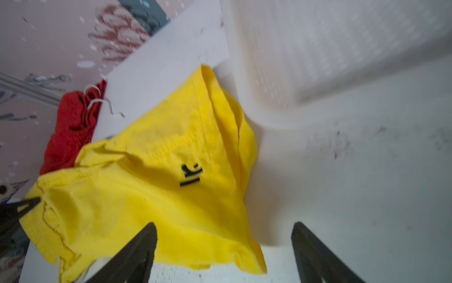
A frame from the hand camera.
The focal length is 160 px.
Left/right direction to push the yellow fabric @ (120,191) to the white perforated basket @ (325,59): right.
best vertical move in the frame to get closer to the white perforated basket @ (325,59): up
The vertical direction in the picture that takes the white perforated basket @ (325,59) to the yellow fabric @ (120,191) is down.
